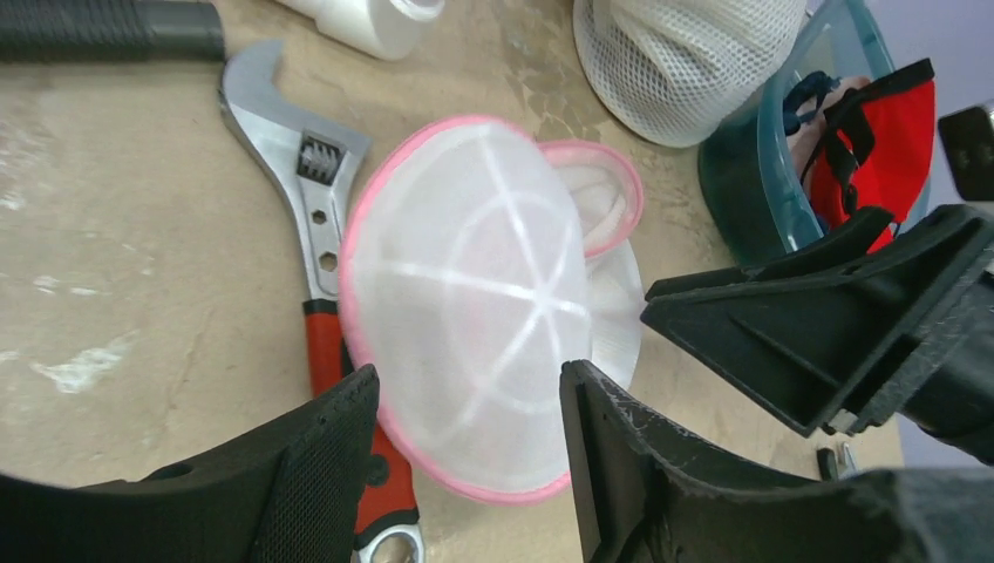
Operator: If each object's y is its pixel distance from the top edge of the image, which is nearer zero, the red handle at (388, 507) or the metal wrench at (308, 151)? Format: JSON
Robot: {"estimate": "the metal wrench"}
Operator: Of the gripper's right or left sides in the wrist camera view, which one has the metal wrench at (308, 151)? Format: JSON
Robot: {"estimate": "left"}
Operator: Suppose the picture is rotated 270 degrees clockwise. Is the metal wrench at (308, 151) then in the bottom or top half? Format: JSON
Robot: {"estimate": "bottom"}
